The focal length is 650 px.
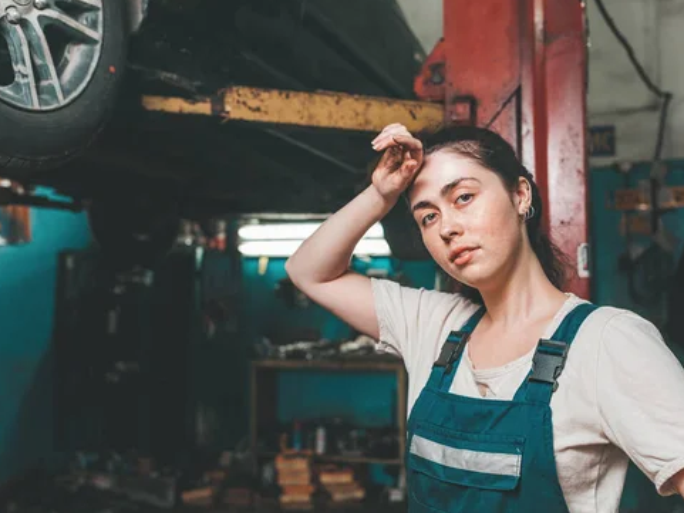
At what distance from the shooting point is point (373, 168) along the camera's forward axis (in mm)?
1652

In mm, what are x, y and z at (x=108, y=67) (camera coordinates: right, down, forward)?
(-676, -549, 1910)

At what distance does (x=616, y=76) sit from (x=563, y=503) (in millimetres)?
5311

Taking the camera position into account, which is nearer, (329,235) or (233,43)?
(329,235)

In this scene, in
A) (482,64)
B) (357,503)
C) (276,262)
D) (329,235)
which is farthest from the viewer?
(276,262)

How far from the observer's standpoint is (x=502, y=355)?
1295mm

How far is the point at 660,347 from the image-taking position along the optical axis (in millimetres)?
1072

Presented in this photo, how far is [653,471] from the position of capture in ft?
3.27

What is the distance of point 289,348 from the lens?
19.3ft

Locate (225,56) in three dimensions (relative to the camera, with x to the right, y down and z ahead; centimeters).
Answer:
(-43, -74, 239)

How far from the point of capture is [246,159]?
11.5 ft

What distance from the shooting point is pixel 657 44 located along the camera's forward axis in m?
5.50

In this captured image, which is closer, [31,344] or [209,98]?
[209,98]

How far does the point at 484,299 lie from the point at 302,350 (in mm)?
4496

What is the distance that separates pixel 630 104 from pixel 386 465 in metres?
3.83

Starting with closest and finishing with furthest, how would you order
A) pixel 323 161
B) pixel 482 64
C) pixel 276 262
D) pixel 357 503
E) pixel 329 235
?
pixel 329 235 < pixel 482 64 < pixel 323 161 < pixel 357 503 < pixel 276 262

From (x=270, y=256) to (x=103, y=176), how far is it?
272 cm

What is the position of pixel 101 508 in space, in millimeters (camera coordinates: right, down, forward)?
(-1859, 1950, 5153)

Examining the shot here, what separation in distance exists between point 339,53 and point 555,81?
4.32ft

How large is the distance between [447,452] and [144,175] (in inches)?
118

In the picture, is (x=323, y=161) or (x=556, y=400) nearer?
(x=556, y=400)

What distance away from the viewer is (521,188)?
140cm

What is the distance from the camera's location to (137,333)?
5.83 m
